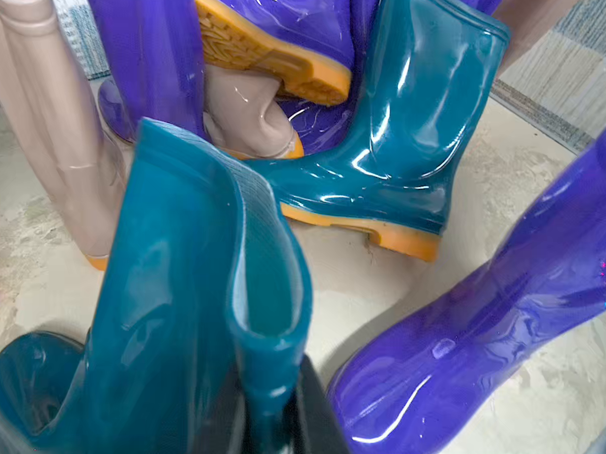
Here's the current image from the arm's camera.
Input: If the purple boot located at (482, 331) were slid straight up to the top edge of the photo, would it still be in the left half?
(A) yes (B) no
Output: (B) no
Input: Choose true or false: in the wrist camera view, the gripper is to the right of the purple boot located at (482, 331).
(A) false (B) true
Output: (A) false
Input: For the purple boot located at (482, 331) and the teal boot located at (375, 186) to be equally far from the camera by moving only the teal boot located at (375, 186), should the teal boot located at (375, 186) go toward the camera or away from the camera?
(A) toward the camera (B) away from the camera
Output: (A) toward the camera
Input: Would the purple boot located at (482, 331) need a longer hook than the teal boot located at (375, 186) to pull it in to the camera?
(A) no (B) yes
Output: (A) no
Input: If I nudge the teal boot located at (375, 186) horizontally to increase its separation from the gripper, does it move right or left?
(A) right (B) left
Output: (A) right
